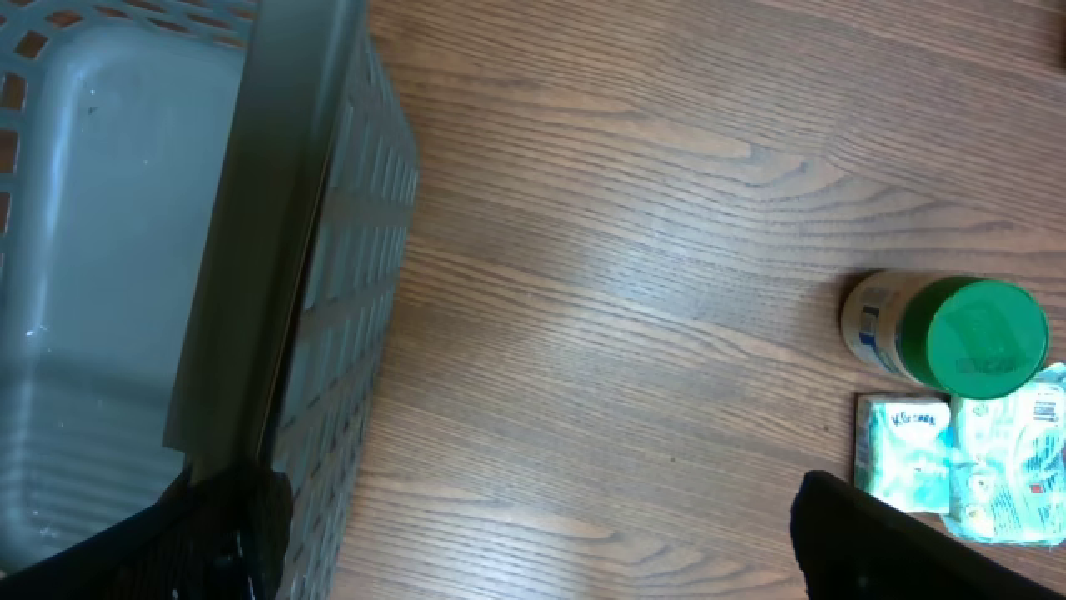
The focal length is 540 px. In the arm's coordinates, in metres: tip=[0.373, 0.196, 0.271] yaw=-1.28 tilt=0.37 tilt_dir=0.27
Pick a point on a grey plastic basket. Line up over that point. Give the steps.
Grey plastic basket: at (250, 332)
Spot straight below the gripper: (531, 314)
Error right in the image ≈ -0.051 m
Error up in the image ≈ 0.027 m (measured in the arm's xy plane; from this camera angle, the point appears below the landing spot)
Image right, in the arm's axes = (cos(yaw), sin(yaw)) = (cos(-1.28), sin(-1.28)) = (0.287, -0.958)
Image up, in the arm's axes = (-sin(yaw), cos(yaw)) = (0.958, 0.287)
Move = error right · image right + error up · image up = -0.051 · (0.287, -0.958) + 0.027 · (0.958, 0.287) = (0.011, 0.057) m
Goal = tip + move = (0.373, 0.196) + (0.011, 0.057) = (0.384, 0.253) m
Length of the move = √(0.011² + 0.057²) = 0.058 m
Already lined up (within 0.02 m)? 0.058 ≥ 0.02, so no
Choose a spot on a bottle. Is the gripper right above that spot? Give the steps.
Bottle: at (950, 330)
Spot straight below the gripper: (531, 314)
Error right in the image ≈ 0.223 m
Error up in the image ≈ 0.003 m
Image right, in the arm's axes = (cos(yaw), sin(yaw)) = (cos(-1.28), sin(-1.28)) = (0.287, -0.958)
Image up, in the arm's axes = (-sin(yaw), cos(yaw)) = (0.958, 0.287)
Move = error right · image right + error up · image up = 0.223 · (0.287, -0.958) + 0.003 · (0.958, 0.287) = (0.067, -0.213) m
Goal = tip + move = (0.373, 0.196) + (0.067, -0.213) = (0.440, -0.017) m
Length of the move = √(0.067² + (-0.213)²) = 0.223 m
Lined up (within 0.02 m)? 0.223 ≥ 0.02, so no
